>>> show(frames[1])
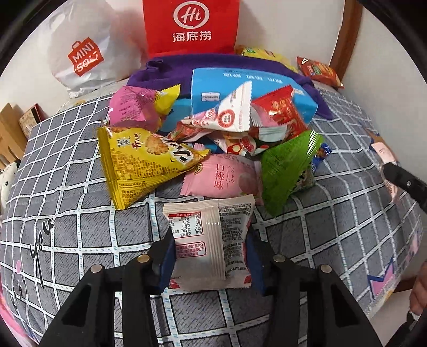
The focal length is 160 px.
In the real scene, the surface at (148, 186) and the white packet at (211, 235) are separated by 65mm, point to point.
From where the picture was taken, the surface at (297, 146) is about 102mm away.
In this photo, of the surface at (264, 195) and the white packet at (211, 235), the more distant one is the surface at (264, 195).
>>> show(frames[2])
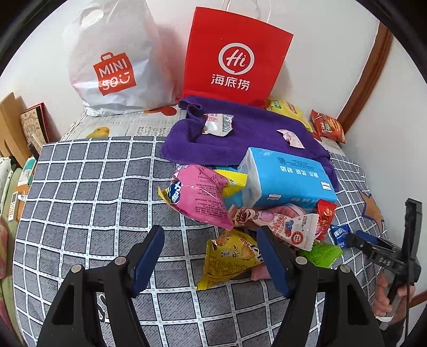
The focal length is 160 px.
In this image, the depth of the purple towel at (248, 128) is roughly 372mm.
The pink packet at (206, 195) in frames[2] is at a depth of 168mm.
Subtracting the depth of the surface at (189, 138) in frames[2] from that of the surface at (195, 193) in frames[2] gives -93mm.
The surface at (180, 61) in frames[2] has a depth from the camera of 350mm.
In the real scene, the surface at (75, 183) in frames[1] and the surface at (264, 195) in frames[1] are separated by 205mm, point to point.
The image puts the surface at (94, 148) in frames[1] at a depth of 178mm.
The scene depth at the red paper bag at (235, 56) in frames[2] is 287mm.
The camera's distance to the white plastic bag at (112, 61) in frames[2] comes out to 217mm.
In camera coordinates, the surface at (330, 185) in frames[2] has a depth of 227mm.
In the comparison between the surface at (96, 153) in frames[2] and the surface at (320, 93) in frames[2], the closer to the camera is the surface at (96, 153) in frames[2].
